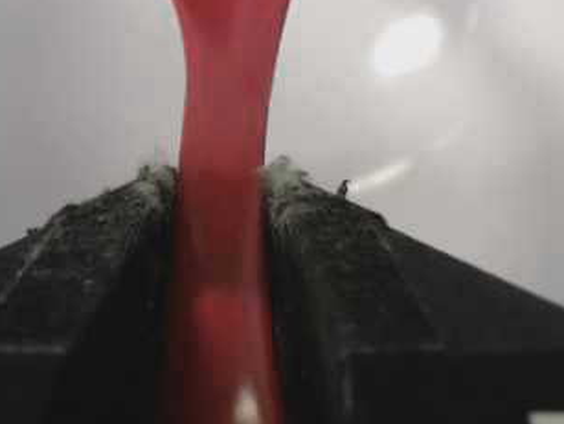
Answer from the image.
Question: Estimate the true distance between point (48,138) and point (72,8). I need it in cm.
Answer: 2.9 centimeters

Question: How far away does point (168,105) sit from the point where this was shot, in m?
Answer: 0.257 meters

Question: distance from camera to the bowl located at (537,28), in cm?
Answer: 22.6 centimeters

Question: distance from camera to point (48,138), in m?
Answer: 0.248 meters

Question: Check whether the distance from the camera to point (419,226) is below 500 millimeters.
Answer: yes

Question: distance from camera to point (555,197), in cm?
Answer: 21.2 centimeters

